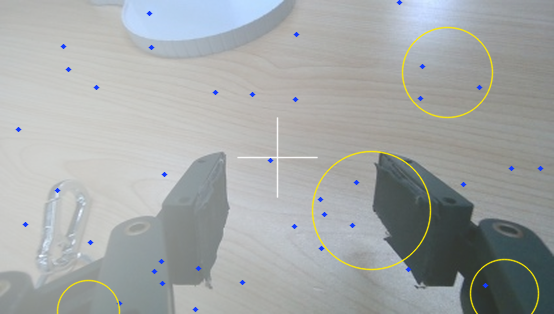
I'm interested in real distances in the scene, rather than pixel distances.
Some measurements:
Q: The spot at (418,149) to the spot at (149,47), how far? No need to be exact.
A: Taking depth into account, the spot at (418,149) and the spot at (149,47) are 227 mm apart.
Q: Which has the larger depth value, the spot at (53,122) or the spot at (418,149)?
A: Measured from the camera, the farther of the spot at (53,122) and the spot at (418,149) is the spot at (53,122).
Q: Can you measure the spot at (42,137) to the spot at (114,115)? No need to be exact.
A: The estimated distance from the spot at (114,115) to the spot at (42,137) is 53 mm.
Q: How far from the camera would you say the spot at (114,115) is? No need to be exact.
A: The spot at (114,115) has a depth from the camera of 206 mm.
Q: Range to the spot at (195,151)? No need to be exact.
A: The estimated depth of the spot at (195,151) from the camera is 177 mm.
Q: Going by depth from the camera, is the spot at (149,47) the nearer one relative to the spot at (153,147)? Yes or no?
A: No
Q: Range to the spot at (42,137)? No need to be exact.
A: The camera is separated from the spot at (42,137) by 203 mm.
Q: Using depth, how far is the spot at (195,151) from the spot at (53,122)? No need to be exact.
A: Going straight from the spot at (195,151) to the spot at (53,122) covers 123 mm.
